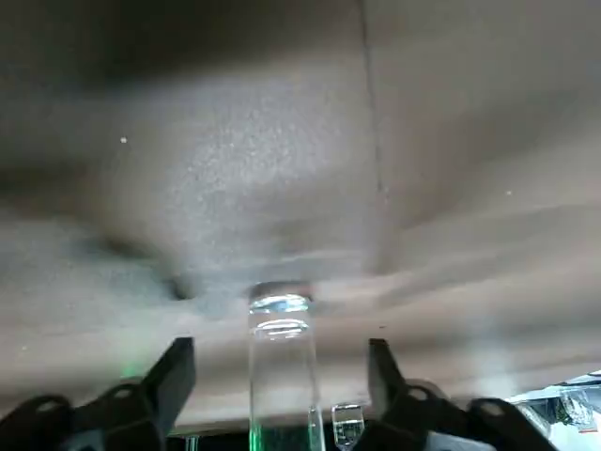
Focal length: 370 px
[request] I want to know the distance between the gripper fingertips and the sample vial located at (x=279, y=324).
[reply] 0.017 meters
